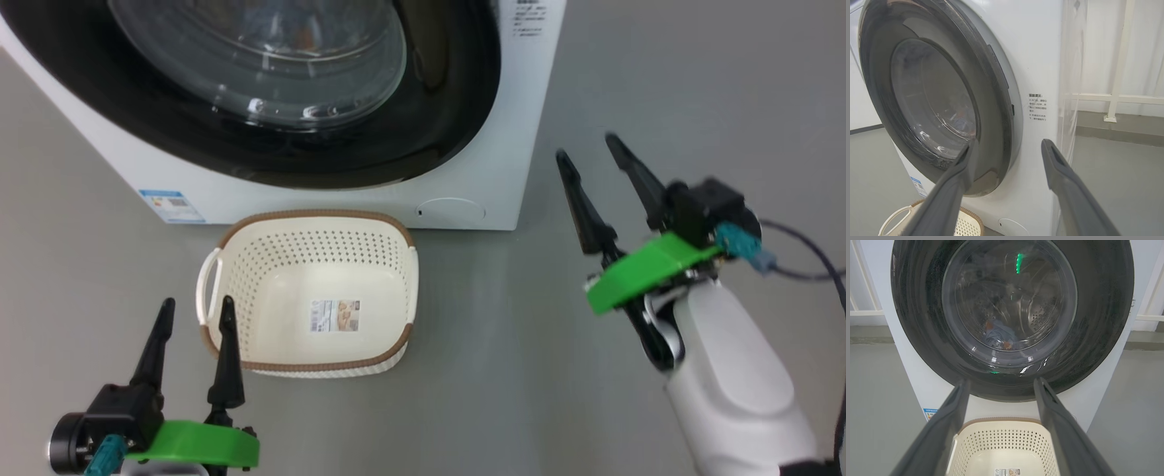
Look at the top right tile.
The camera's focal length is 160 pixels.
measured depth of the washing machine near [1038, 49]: 221 millimeters
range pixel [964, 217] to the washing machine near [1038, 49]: 500 millimeters
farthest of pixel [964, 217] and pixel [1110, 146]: Pixel [1110, 146]
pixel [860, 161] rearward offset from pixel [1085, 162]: 183 millimeters
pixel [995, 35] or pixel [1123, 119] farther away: Pixel [1123, 119]
